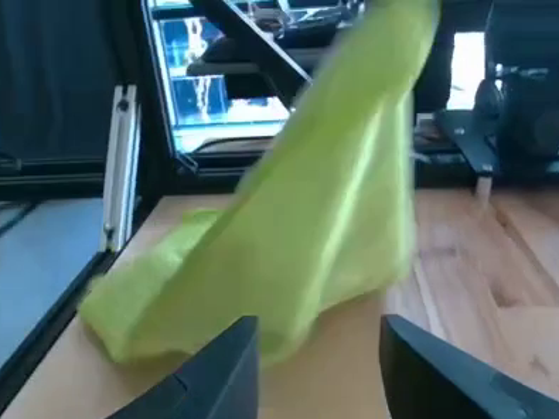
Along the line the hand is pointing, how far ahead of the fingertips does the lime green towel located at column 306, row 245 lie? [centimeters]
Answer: 10.3 centimeters
